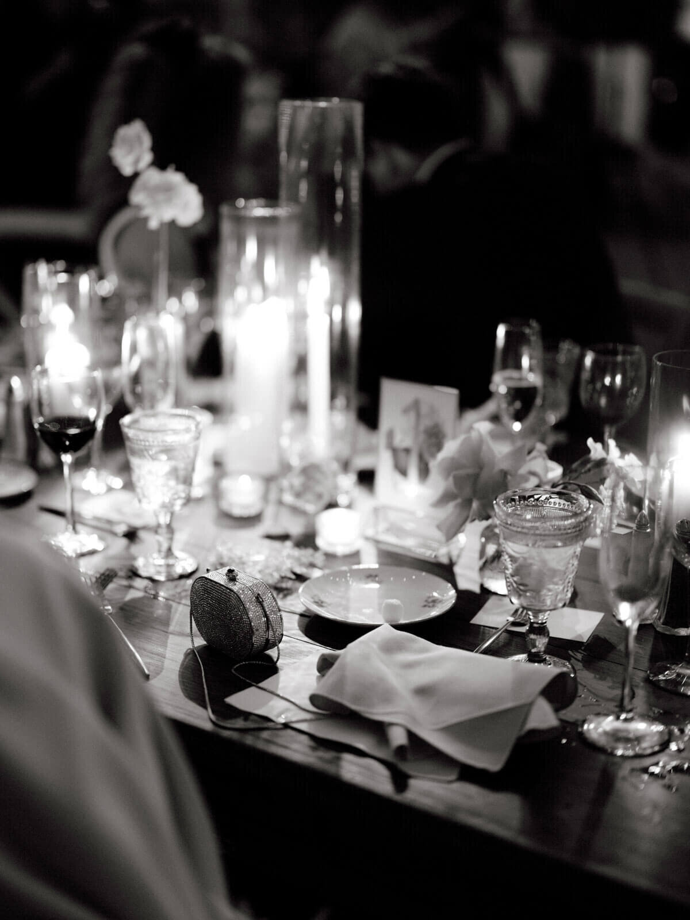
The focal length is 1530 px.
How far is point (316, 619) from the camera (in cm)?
137.4
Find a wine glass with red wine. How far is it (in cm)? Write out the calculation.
Pixel: (68, 435)
Endpoints: (62, 371), (76, 555)
Size in pixels = sqrt((76 - 62)^2 + (555 - 371)^2) = 185 px
Physical size: about 18.2 cm
Distance = focal length * physical size / size in pixels = 1530 * 18.2 / 185 = 150.5 cm
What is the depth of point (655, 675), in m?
1.275
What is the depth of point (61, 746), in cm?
90.8
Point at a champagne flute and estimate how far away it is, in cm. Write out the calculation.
Pixel: (629, 606)
Endpoints: (621, 755), (648, 479)
Size in pixels = sqrt((648 - 621)^2 + (755 - 479)^2) = 277 px
Physical size: about 21.4 cm
Distance = focal length * physical size / size in pixels = 1530 * 21.4 / 277 = 118.2 cm
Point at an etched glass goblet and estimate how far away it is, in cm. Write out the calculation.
Pixel: (540, 556)
Endpoints: (538, 663), (542, 489)
Size in pixels = sqrt((542 - 538)^2 + (663 - 489)^2) = 174 px
Physical size: about 14.4 cm
Distance = focal length * physical size / size in pixels = 1530 * 14.4 / 174 = 126.6 cm
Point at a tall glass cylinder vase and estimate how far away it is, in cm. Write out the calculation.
Pixel: (325, 278)
Endpoints: (322, 101), (338, 501)
Size in pixels = sqrt((338 - 322)^2 + (501 - 101)^2) = 400 px
Physical size: about 47.0 cm
Distance = focal length * physical size / size in pixels = 1530 * 47.0 / 400 = 179.8 cm
